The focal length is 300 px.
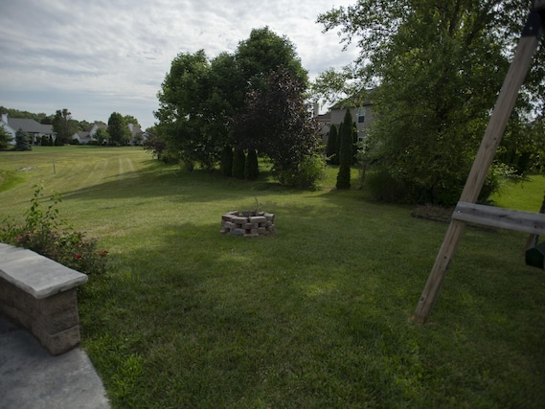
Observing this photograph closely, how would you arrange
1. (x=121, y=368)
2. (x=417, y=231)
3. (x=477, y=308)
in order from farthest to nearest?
(x=417, y=231)
(x=477, y=308)
(x=121, y=368)

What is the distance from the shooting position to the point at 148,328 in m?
3.16

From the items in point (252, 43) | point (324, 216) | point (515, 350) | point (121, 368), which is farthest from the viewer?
point (252, 43)

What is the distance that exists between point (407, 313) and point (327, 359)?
1.43 meters

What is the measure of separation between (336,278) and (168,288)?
244cm

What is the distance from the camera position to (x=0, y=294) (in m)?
3.02

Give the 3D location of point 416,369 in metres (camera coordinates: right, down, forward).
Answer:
(1.29, 1.48, 2.76)

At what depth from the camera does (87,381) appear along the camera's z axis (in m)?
2.45

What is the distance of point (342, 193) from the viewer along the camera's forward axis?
16.2m

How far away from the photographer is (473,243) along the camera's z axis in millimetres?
7054

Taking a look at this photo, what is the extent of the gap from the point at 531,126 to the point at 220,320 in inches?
447

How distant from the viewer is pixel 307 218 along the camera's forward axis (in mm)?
9056

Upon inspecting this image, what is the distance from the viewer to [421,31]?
1010 centimetres

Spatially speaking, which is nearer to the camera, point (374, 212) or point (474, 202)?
point (474, 202)

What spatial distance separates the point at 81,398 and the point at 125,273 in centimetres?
222

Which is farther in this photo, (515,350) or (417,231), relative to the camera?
(417,231)

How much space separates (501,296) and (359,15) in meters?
12.9

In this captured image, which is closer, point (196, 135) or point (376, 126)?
point (376, 126)

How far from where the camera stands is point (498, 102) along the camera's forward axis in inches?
121

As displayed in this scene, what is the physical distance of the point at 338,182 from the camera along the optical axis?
57.9 ft

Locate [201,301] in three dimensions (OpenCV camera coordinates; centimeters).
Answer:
(-88, 119, 373)

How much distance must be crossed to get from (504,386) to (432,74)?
30.1 feet

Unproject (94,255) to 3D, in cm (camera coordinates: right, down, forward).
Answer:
(-252, 72, 426)
